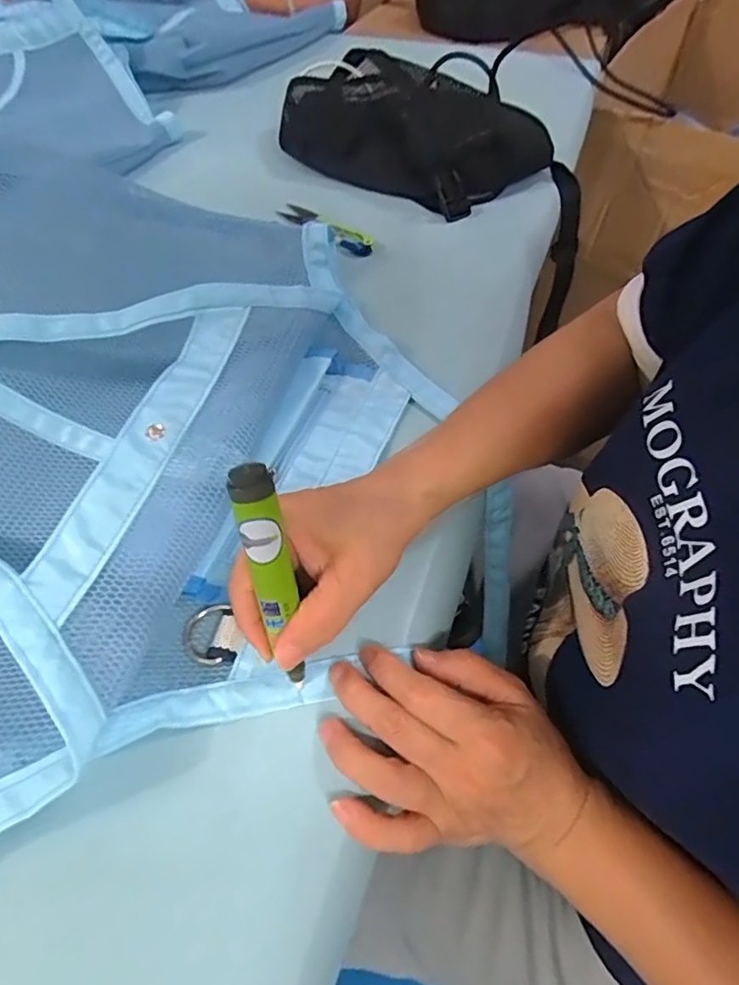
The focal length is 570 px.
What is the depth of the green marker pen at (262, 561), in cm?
26.0
